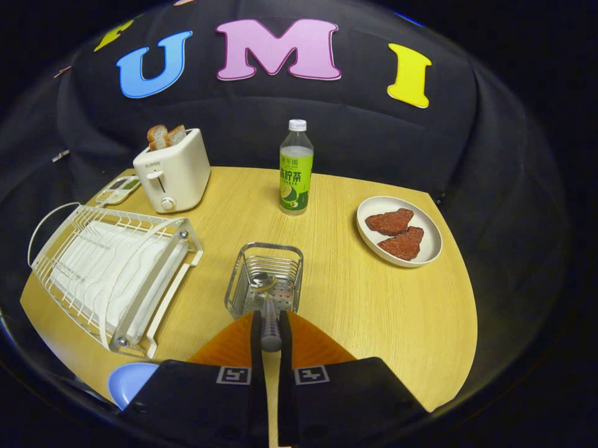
[request] Does the spot at pixel column 339, row 111 or the basket at column 275, row 246 sit farther from the camera?
[reply] the spot at pixel column 339, row 111
[request] Estimate the camera's range to the spot at pixel column 413, row 278. Report lengths in mm.
[reply] 310 mm
[request] What's the camera depth reading for the spot at pixel column 379, row 300 in mm?
[reply] 278 mm
[request] Give the depth of the spot at pixel column 185, row 354 relative to the camera. Report lengths in mm.
[reply] 188 mm
[request] Order the spot at pixel column 120, row 338 and the spot at pixel column 302, row 165 by distance to the camera: which is closest?
[reply] the spot at pixel column 120, row 338
[request] Depth of the spot at pixel column 166, row 320 from the viewer in mm?
[reply] 224 mm
[request] How long would a straight line from the basket at column 275, row 246 to the spot at pixel column 120, row 338 be in mm?
[reply] 235 mm
